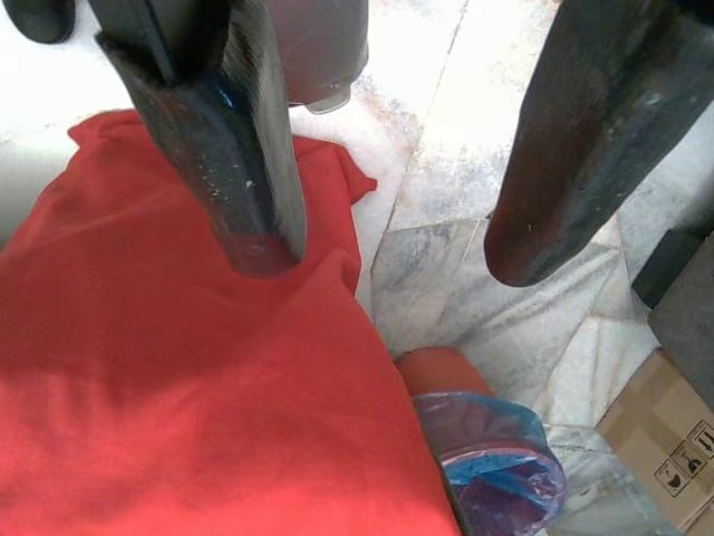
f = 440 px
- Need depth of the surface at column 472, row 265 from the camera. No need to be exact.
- Depth: 73 cm.
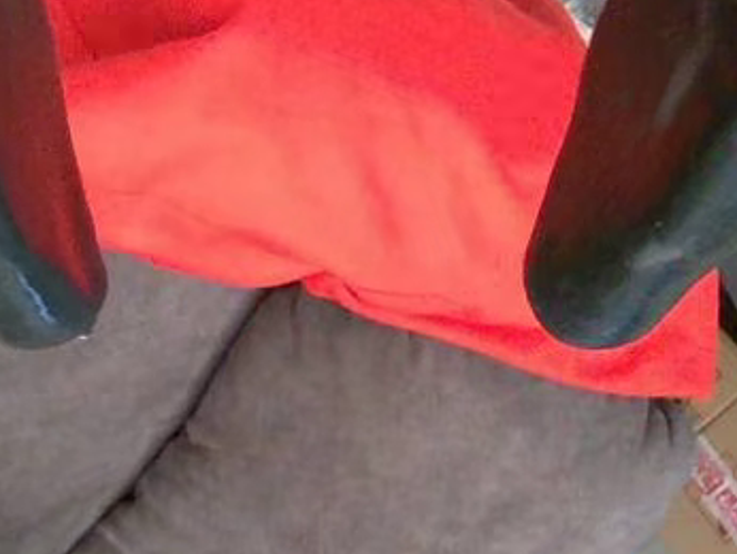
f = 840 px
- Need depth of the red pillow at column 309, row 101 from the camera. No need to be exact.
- Depth: 27 cm.
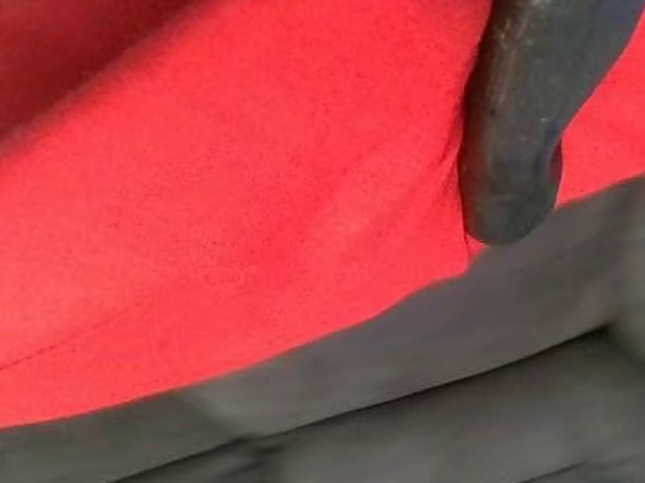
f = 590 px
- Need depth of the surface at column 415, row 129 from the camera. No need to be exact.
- Depth: 6 cm.
